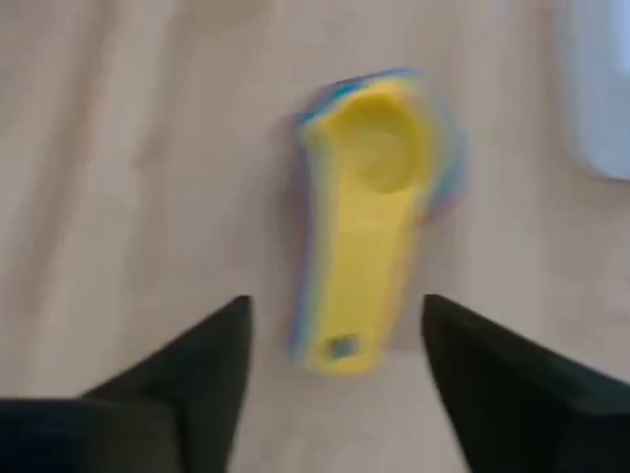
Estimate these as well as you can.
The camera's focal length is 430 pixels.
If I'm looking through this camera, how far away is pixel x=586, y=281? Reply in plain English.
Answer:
The camera is 10.3 inches from pixel x=586, y=281.
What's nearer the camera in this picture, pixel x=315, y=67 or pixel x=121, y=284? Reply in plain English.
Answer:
It looks like pixel x=121, y=284 is nearer.
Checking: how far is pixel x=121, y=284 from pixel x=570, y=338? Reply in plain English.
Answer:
Roughly 10.2 inches.
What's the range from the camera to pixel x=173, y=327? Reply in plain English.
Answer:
The depth is 9.1 inches.
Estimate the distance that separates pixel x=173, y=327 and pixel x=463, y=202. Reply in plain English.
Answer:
Roughly 7.4 inches.
